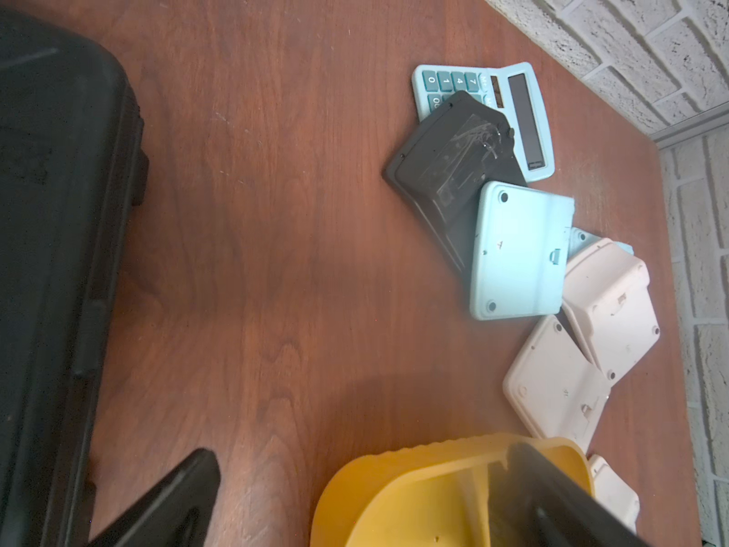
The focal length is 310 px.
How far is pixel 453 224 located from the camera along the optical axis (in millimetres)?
274

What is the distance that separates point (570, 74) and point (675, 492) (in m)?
0.655

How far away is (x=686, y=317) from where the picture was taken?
0.597 meters

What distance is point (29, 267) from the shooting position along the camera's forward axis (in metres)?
0.111

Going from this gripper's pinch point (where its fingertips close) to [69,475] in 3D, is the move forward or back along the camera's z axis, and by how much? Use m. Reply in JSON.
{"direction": "forward", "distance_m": 0.023}

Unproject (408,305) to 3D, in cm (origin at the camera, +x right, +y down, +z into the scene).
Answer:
(3.9, 2.7, 26.9)

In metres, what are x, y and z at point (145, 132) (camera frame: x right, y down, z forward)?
(-0.132, -0.080, 0.187)

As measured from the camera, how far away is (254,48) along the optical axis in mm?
232

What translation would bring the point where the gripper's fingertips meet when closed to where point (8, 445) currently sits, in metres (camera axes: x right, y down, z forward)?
(-0.120, 0.001, 0.008)

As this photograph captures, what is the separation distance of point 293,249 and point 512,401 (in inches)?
10.02

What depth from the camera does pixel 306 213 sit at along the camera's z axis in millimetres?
232

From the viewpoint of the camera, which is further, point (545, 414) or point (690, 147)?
point (690, 147)

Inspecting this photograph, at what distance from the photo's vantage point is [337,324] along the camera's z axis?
0.232 metres

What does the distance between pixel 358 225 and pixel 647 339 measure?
0.408 meters

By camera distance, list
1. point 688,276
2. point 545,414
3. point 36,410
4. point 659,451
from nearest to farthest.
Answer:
point 36,410, point 545,414, point 659,451, point 688,276

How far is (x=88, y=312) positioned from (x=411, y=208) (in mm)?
235

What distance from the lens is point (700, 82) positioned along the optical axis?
0.536 meters

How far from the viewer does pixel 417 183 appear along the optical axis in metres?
0.262

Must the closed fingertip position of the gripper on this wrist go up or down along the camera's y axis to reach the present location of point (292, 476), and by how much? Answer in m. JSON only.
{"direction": "down", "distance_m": 0.073}

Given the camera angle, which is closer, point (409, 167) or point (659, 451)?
point (409, 167)

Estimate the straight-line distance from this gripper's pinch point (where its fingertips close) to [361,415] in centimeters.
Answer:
14.6

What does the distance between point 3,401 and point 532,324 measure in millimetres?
404

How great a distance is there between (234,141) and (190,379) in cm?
14.8

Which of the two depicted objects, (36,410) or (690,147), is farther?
(690,147)

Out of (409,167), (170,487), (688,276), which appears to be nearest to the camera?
(170,487)

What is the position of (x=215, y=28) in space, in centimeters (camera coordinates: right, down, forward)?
(-10.4, -16.1, 21.9)

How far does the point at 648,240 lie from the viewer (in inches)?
21.85
